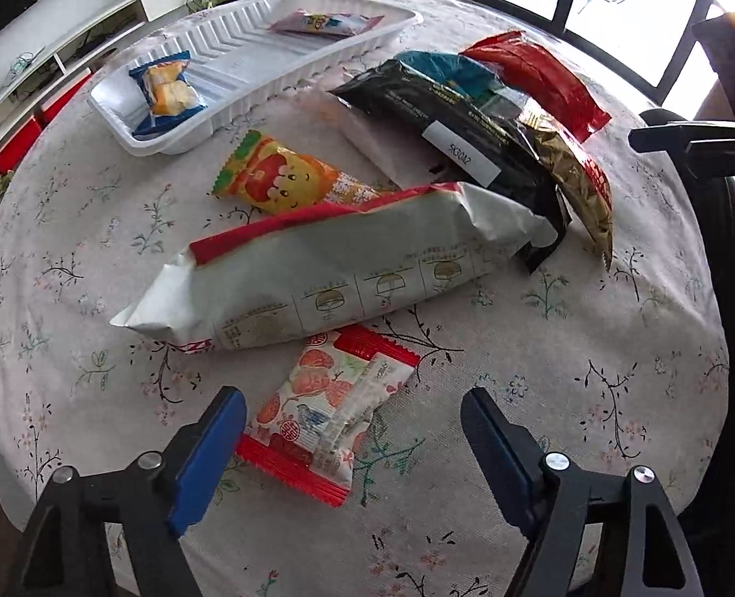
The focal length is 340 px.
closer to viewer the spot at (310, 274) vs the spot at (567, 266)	The spot at (310, 274).
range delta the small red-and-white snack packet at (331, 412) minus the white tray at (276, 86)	-0.085 m.
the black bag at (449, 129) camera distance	0.156 m.
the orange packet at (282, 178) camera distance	0.163 m.
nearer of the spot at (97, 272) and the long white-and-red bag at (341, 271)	The long white-and-red bag at (341, 271).
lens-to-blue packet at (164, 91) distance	0.179 m.
